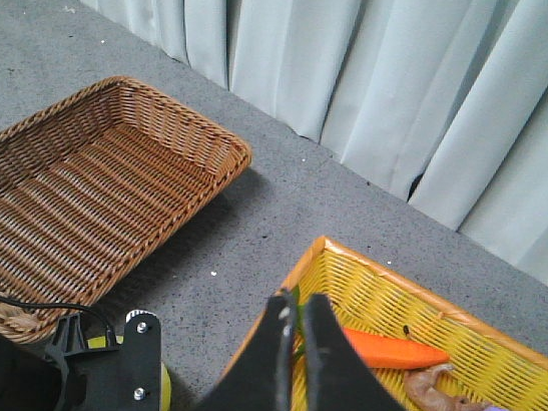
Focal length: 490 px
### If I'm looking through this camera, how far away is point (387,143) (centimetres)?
63.3

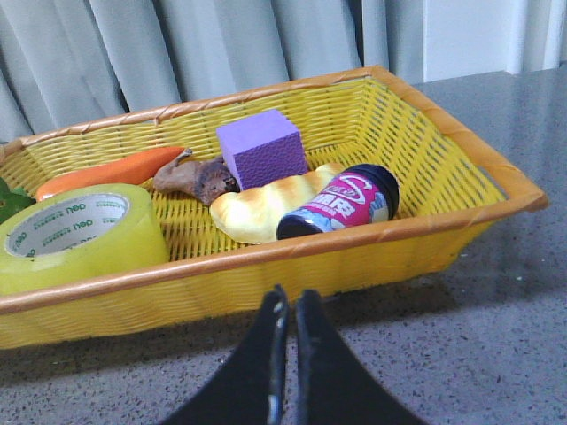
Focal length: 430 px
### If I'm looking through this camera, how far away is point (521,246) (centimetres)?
29.4

